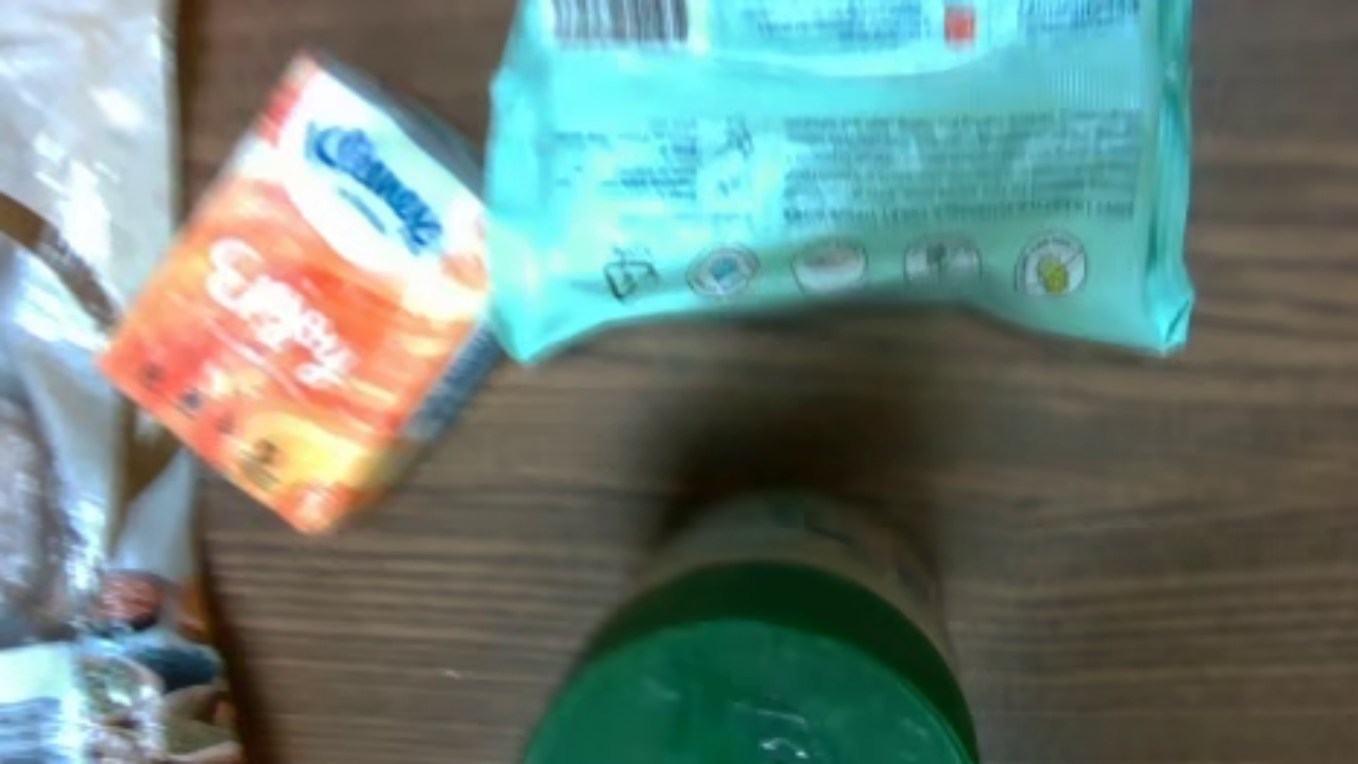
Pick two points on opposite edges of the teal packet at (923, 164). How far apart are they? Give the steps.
True size ~ 12.4 cm
Edge pixels: (491, 164), (1187, 164)
Size in the image = 1187 - 491 = 696 px
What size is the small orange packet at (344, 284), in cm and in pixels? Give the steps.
True size ~ 7.9 cm
Edge pixels: (218, 471), (448, 131)
Size in the image = sqrt((448 - 218)**2 + (471 - 131)**2) = 410 px
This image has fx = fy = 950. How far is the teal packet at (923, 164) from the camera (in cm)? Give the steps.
Distance = focal length * true size / size in the image = 950 * 12.4 / 696 = 16.9 cm
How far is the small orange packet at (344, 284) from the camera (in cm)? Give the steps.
Distance = focal length * true size / size in the image = 950 * 7.9 / 410 = 18.3 cm
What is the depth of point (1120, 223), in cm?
16.1
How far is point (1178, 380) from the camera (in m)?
0.192
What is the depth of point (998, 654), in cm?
20.6
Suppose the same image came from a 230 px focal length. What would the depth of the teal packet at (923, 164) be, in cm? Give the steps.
Distance = focal length * true size / size in the image = 230 * 12.4 / 696 = 4.1 cm
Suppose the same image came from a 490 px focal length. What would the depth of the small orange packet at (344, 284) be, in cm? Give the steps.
Distance = focal length * true size / size in the image = 490 * 7.9 / 410 = 9.4 cm
